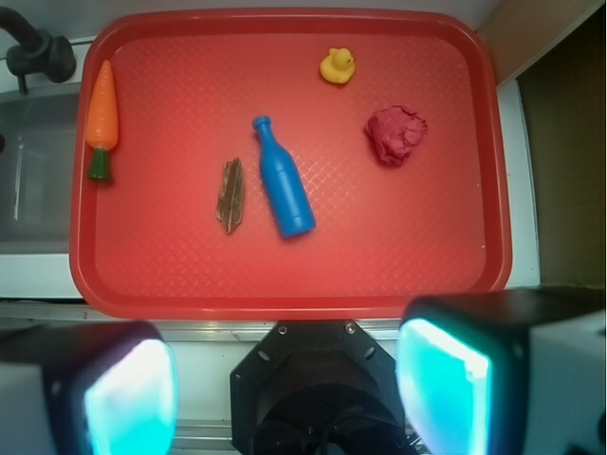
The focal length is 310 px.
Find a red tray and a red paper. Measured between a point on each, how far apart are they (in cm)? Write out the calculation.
Red tray: at (285, 284), depth ≈ 29.5 cm
Red paper: at (395, 135), depth ≈ 29.4 cm
Difference in the image plane ≈ 17.7 cm
Depth difference = 29.5 - 29.4 = 0.1 cm
Total distance = √(difference in the image plane² + depth difference²) = √(17.7² + 0.1²) = 17.7 cm
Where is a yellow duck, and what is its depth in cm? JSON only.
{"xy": [336, 66], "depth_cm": 30.5}
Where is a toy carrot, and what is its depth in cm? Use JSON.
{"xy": [102, 118], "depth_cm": 29.2}
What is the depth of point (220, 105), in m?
0.312
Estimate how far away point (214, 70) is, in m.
0.315
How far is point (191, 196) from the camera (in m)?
0.303
